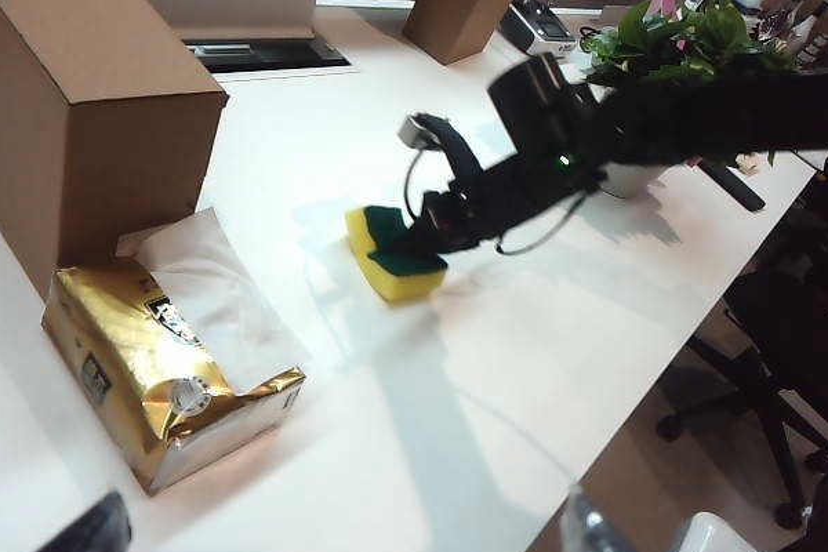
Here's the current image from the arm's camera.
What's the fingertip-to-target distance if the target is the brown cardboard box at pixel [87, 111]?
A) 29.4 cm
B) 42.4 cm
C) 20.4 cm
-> A
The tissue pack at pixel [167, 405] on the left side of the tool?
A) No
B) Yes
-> B
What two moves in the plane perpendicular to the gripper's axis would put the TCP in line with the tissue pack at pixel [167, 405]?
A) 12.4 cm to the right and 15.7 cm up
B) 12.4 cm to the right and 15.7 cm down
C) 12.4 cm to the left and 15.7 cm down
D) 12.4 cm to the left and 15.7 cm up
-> C
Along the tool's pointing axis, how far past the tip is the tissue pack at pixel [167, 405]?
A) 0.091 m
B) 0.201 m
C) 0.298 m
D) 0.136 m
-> B
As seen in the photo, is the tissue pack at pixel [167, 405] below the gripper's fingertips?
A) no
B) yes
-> A
